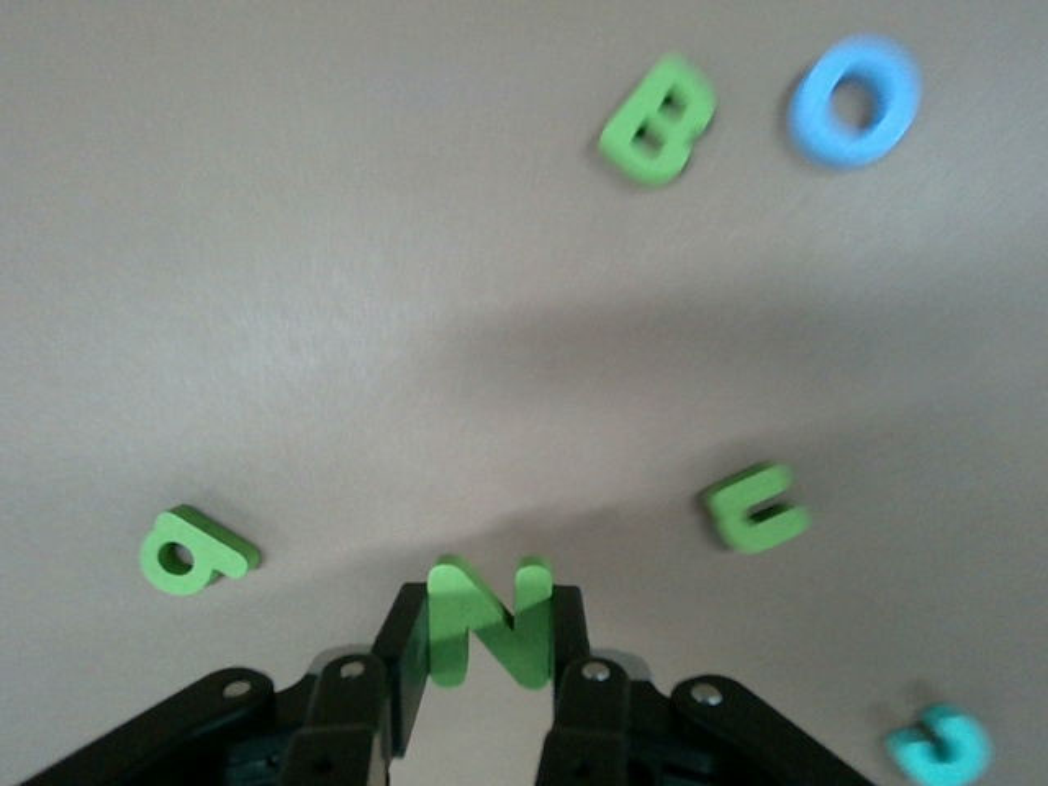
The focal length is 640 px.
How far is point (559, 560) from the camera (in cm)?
18.8
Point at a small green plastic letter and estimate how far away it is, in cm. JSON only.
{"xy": [464, 606], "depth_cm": 14.8}
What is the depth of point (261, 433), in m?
0.185
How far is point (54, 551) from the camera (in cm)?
19.0
